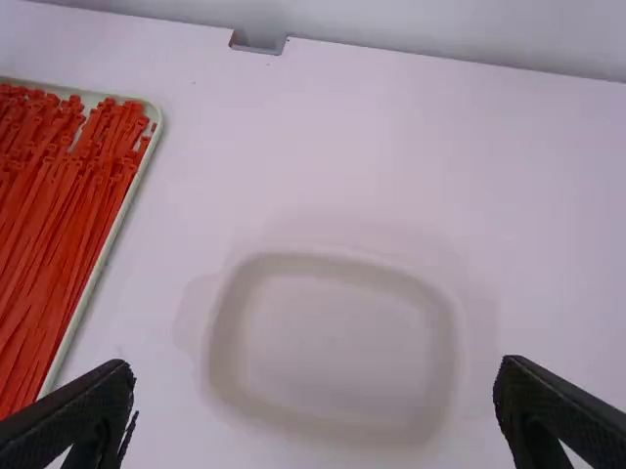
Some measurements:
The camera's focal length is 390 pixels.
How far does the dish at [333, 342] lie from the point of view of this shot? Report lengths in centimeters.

31.7

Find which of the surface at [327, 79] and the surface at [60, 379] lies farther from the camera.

surface at [327, 79]

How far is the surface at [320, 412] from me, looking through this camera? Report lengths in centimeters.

29.7

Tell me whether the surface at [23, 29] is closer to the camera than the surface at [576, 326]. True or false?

False

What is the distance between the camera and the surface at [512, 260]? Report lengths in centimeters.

34.0

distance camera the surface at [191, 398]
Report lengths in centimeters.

30.8

